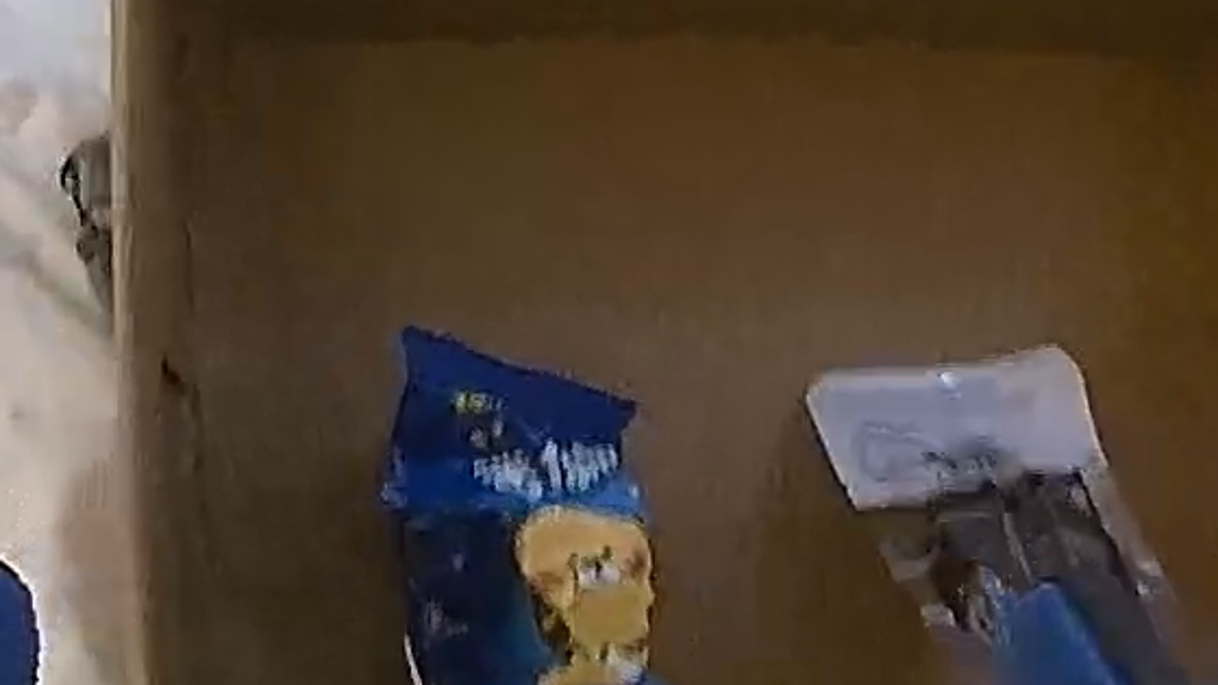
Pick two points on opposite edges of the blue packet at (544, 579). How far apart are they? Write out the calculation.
Actual size ≈ 4.8 cm
Endpoints: (407, 613), (650, 554)
Apparent size = √((650 - 407)² + (613 - 554)²) = 250 px
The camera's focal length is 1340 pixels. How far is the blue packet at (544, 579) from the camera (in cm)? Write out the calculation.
Distance from the camera = focal length × actual size / apparent size = 1340 × 4.8 / 250 = 25.7 cm
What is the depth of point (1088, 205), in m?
0.334
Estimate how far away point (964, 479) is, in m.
0.278
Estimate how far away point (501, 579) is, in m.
0.238
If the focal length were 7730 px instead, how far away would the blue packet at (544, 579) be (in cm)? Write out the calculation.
Distance from the camera = focal length × actual size / apparent size = 7730 × 4.8 / 250 = 148.4 cm
